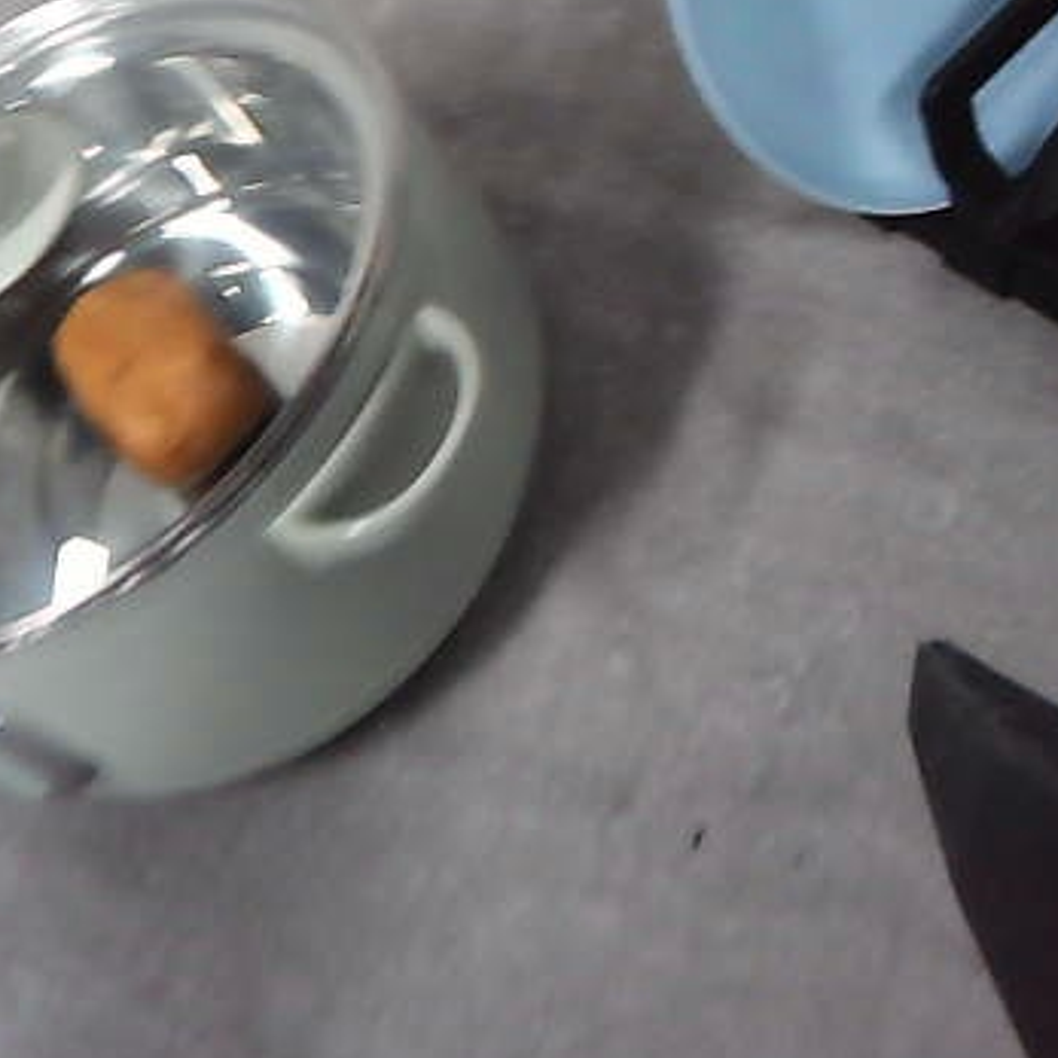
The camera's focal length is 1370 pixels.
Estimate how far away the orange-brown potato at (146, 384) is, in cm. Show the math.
True size ≈ 4.9 cm
Edges: (95, 425), (217, 328)
Size in the image = √((217 - 95)² + (425 - 328)²) = 156 px
Depth = focal length × true size / size in the image = 1370 × 4.9 / 156 = 43.0 cm
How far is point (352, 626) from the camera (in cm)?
38.6
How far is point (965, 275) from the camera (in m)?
0.441
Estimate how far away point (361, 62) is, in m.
0.407
